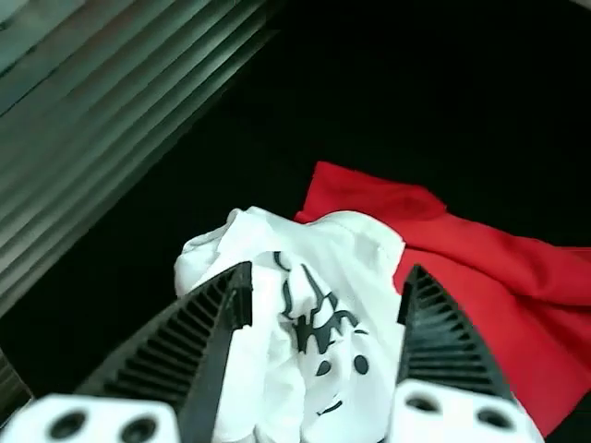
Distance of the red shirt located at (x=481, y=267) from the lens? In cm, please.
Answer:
34.4
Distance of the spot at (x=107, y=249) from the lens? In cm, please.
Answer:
47.0
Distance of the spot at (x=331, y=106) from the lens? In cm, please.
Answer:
46.0
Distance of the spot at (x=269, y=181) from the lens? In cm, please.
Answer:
44.2
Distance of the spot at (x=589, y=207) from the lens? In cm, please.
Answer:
33.6
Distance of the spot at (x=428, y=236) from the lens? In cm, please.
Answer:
36.1
